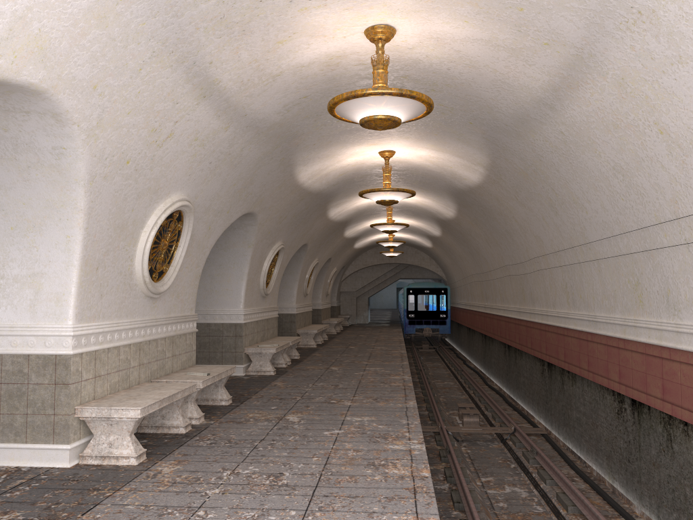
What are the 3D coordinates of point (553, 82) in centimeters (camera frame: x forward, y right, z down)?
(575, 198, -169)

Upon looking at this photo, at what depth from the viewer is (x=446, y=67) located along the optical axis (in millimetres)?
6470

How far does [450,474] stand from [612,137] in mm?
4895

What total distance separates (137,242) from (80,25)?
286 centimetres

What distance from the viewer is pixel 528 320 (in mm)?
12202

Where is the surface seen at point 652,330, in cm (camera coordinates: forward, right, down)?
(637, 325, 74)

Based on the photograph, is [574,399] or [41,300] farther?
[574,399]

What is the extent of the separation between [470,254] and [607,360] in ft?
34.7

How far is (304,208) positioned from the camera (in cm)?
1270

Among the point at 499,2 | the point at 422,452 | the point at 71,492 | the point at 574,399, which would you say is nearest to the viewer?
the point at 71,492

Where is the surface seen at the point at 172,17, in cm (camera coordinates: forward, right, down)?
(441, -128, -178)

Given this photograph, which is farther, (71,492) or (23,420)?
(23,420)

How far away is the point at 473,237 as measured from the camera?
1592 cm

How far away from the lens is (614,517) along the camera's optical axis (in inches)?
268

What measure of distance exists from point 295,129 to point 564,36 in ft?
13.1

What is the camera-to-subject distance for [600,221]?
7.23 m

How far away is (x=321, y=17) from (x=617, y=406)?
19.6 feet

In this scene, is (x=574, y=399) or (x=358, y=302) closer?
(x=574, y=399)

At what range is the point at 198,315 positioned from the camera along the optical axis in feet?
37.2

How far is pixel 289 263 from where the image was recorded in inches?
669

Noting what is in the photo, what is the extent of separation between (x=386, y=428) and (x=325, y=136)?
172 inches

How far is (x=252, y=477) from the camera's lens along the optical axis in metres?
4.94

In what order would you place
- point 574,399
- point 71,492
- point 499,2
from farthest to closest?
point 574,399 → point 499,2 → point 71,492
